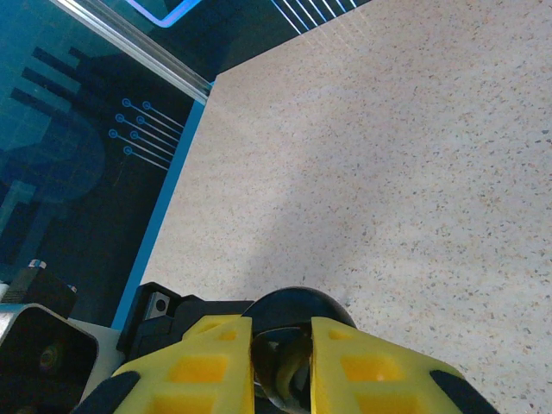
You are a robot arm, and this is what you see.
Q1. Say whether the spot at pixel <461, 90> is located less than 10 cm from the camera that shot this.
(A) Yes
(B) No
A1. B

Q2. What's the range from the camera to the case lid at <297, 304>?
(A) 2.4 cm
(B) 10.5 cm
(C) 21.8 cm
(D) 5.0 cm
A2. B

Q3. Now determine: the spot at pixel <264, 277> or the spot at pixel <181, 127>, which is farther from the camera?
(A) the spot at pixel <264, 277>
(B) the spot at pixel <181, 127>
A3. B

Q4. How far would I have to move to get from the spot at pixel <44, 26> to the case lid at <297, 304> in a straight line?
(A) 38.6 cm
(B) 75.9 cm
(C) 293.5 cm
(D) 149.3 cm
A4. B

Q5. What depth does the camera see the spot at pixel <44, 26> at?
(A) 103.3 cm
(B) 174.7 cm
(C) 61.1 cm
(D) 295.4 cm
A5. C

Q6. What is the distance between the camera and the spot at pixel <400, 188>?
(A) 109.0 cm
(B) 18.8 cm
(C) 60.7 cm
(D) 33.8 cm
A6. D

